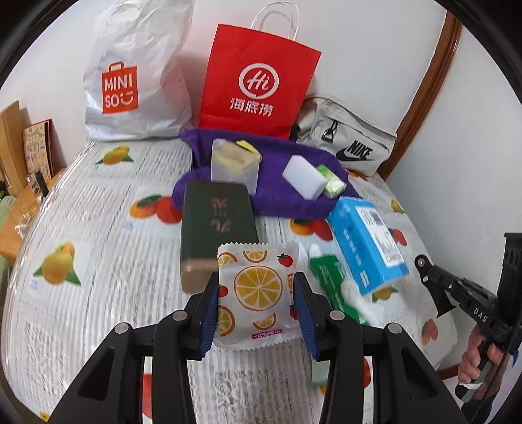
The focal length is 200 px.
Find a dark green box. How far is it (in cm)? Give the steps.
Position in the image: (215, 225)
Endpoints: (181, 236), (258, 239)
Apparent span = √((258 − 181)² + (239 − 236)²) = 77 px
Real span ≈ 7.6 cm
Distance = focal length × real span / apparent span = 200 × 7.6 / 77 = 19.7 cm
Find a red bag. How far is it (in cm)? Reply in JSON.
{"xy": [258, 82], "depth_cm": 34.5}
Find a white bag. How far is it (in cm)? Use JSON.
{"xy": [137, 75], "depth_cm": 22.2}
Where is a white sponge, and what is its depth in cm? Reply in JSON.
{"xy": [303, 176], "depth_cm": 35.1}
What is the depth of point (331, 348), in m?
0.064
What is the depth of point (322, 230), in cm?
33.1
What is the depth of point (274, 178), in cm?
38.0
